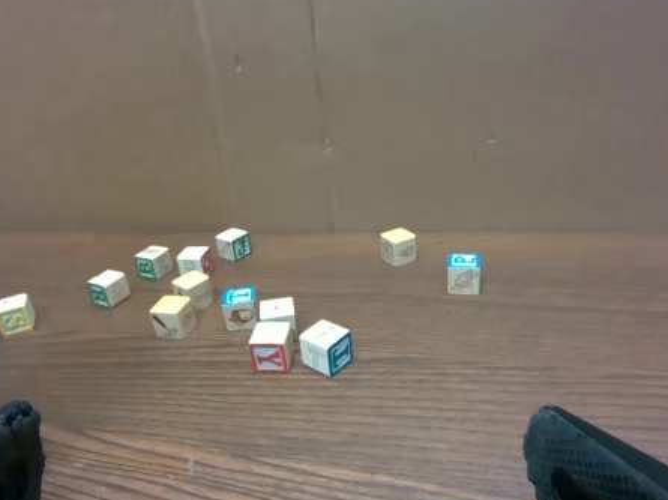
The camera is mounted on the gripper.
Question: If you reflected this image in a mirror held along its side edge, would the reflection show the green-faced cube at [110, 290] to the right or left of the pale cube at [326, 337]?
Answer: right

Question: To widen the gap between the pale cube at [326, 337] and the green-faced cube at [110, 290], which way in the picture should the pale cube at [326, 337] be slid, right or left?
Answer: right

